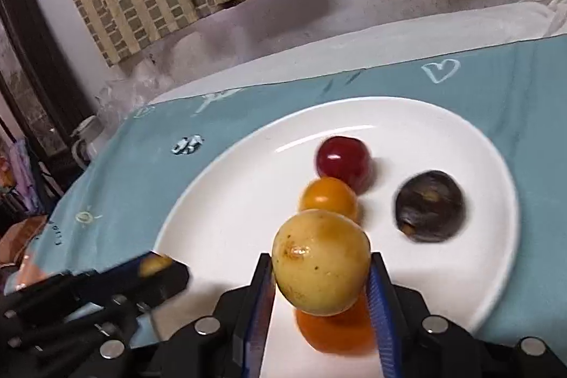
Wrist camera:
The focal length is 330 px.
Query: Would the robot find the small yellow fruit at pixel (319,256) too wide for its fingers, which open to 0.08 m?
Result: no
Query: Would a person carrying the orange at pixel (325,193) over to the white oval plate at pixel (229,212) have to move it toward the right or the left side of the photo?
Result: left
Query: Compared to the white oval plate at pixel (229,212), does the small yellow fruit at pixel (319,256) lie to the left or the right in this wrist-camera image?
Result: right
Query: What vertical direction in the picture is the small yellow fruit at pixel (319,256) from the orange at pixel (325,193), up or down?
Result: down
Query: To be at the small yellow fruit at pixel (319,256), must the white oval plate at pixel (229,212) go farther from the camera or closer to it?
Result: closer
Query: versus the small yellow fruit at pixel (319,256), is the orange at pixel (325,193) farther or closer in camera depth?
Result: farther
